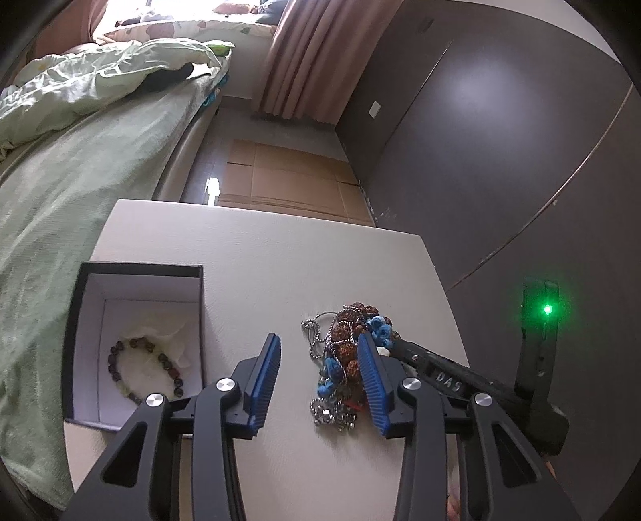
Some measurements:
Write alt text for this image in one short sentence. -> A black gripper with blue fingertips reaches over a white bedroom table holding beaded items.
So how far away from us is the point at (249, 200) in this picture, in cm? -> 92.4
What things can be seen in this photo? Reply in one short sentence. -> A gripper, a white table, an open box with a beaded bracelet, a bundle of beads and chain, a bed, a curtain, flattened cardboard and a dark panelled surface are in view.
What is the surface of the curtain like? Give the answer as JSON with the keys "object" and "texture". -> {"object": "curtain", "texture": "vertical folds"}
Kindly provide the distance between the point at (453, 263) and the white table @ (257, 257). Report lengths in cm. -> 65.4
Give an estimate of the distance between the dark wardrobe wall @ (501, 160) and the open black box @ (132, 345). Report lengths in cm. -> 84.5
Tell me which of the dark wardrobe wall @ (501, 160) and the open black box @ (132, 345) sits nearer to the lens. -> open black box
